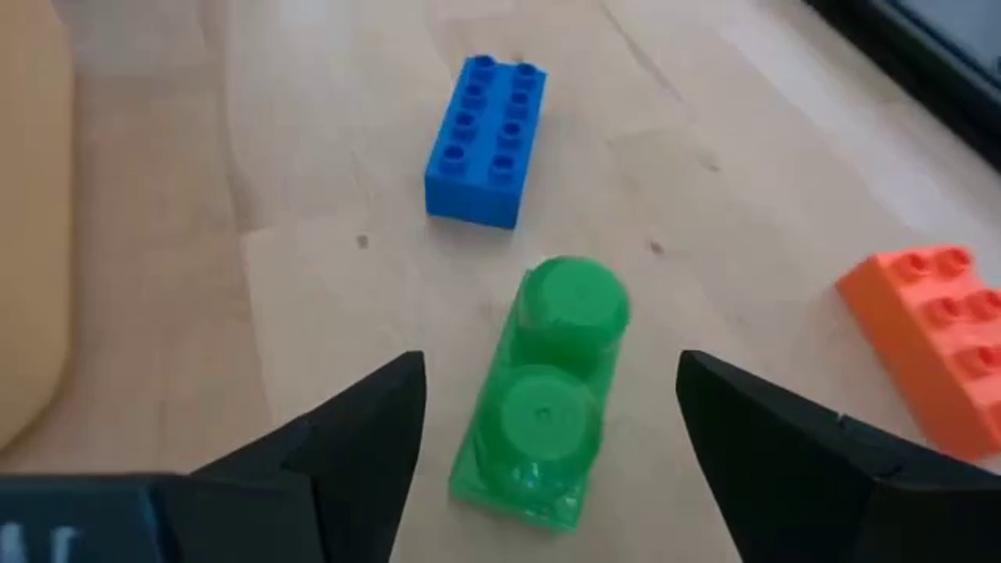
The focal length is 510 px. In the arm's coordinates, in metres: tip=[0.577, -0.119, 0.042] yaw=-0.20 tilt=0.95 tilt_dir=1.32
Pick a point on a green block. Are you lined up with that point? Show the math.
Green block: at (529, 448)
Going straight down, the gripper lands at: (551, 369)
Offset right in the picture ~ -0.005 m
Offset up in the picture ~ -0.018 m
Picture right, in the arm's axes = (cos(yaw), sin(yaw)) = (cos(-0.20), sin(-0.20)) = (0.980, -0.199)
Picture up, in the arm's axes = (-sin(yaw), cos(yaw)) = (0.199, 0.980)
Move = offset right * picture right + offset up * picture up = -0.005 * (0.980, -0.199) + (-0.018) * (0.199, 0.980) = (-0.008, -0.017) m
New position = tip + move = (0.577, -0.119) + (-0.008, -0.017) = (0.569, -0.136) m
Distance to move = sqrt((-0.008)**2 + (-0.017)**2) = 0.019 m
Lined up (within 0.02 m)? 0.019 < 0.02, so yes
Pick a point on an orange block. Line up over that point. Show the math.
Orange block: at (923, 304)
Going straight down, the gripper lands at: (551, 369)
Offset right in the picture ~ 0.117 m
Offset up in the picture ~ 0.033 m
Picture right, in the arm's axes = (cos(yaw), sin(yaw)) = (cos(-0.20), sin(-0.20)) = (0.980, -0.199)
Picture up, in the arm's axes = (-sin(yaw), cos(yaw)) = (0.199, 0.980)
Move = offset right * picture right + offset up * picture up = 0.117 * (0.980, -0.199) + 0.033 * (0.199, 0.980) = (0.121, 0.009) m
New position = tip + move = (0.577, -0.119) + (0.121, 0.009) = (0.698, -0.110) m
Distance to move = sqrt(0.121**2 + 0.009**2) = 0.121 m
Lined up to begin with (within 0.02 m)? 0.121 >= 0.02, so no
